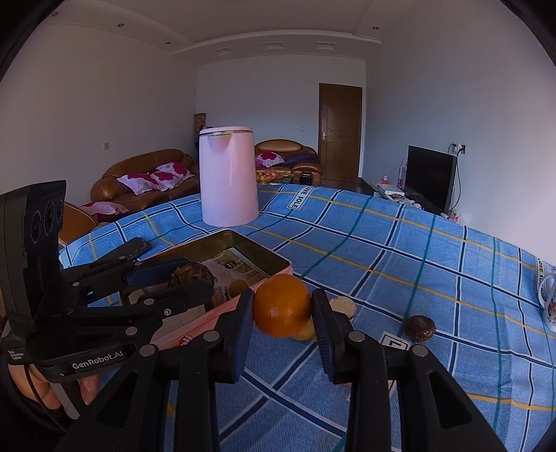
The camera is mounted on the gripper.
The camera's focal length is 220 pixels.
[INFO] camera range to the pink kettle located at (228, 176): 43.9 cm
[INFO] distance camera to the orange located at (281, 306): 10.3 cm
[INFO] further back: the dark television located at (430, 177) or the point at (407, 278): the dark television located at (430, 177)
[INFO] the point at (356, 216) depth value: 43.7 cm
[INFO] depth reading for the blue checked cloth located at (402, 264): 32.4 cm
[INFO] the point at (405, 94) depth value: 196.7 cm
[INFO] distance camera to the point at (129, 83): 213.6 cm
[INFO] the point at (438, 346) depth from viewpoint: 16.8 cm
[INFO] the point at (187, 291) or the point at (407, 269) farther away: the point at (407, 269)
